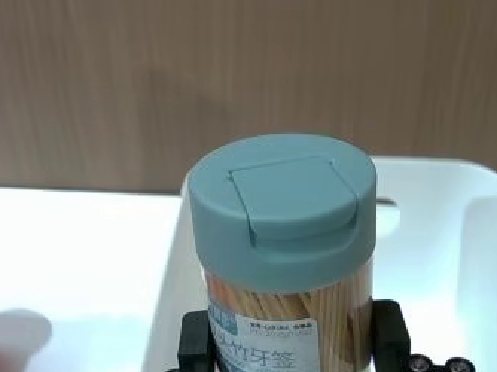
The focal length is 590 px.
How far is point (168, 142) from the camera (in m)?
0.50
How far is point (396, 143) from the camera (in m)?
0.49
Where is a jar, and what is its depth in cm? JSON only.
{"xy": [283, 204], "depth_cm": 12.9}
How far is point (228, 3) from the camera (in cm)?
43.0
